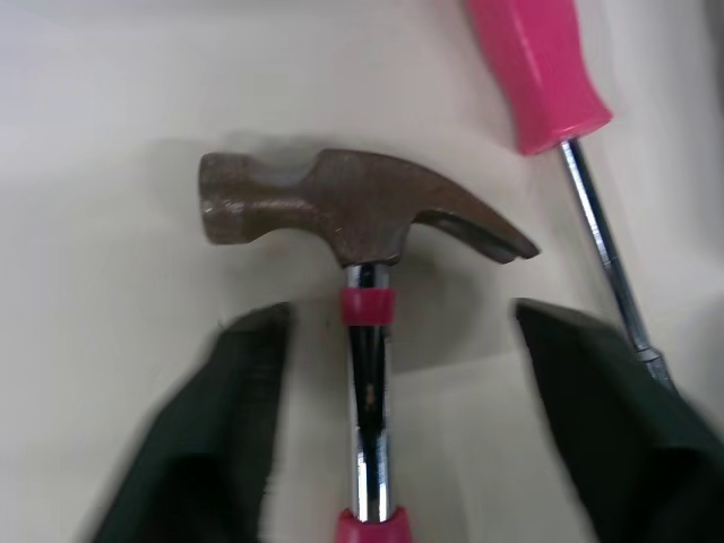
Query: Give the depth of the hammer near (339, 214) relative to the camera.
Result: 93 millimetres
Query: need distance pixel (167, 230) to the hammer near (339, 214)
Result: 45 millimetres
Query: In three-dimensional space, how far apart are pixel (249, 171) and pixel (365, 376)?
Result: 51 millimetres
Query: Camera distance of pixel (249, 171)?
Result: 94 millimetres
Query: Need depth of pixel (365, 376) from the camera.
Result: 98 millimetres
